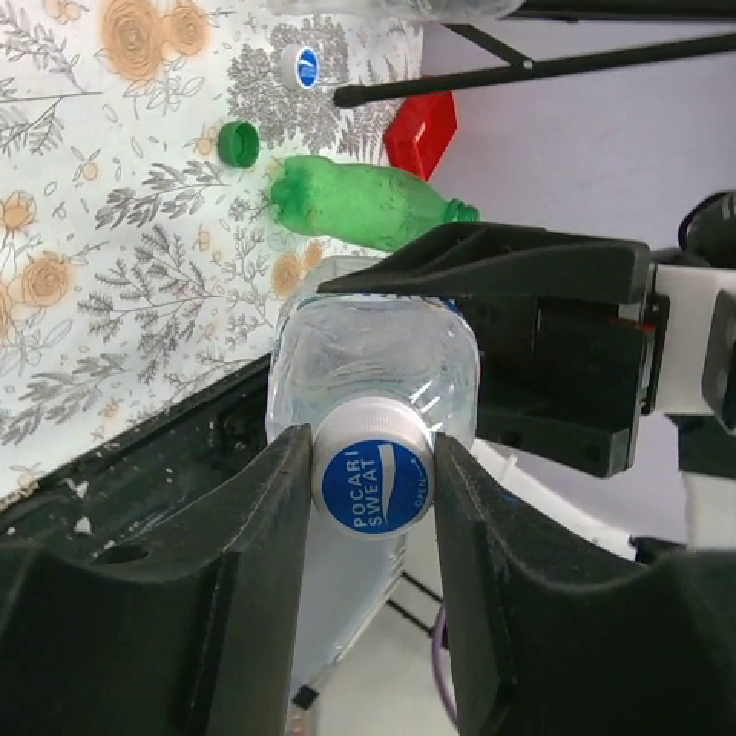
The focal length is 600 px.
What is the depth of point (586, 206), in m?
0.658
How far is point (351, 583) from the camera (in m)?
0.870
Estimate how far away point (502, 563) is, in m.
0.074
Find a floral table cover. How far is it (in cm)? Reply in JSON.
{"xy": [94, 272], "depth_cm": 34.6}
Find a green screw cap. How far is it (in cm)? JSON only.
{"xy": [238, 144], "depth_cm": 41.6}
